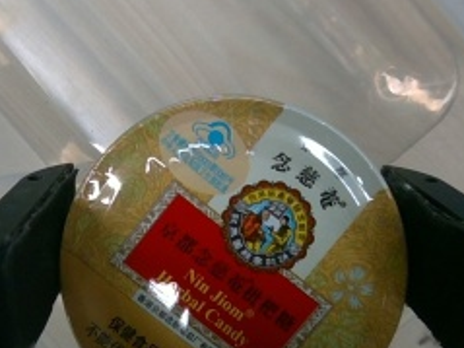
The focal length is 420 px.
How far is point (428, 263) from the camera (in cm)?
7.4
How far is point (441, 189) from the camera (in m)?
0.080
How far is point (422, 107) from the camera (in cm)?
19.2
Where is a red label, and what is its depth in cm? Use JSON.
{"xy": [245, 302], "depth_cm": 7.2}
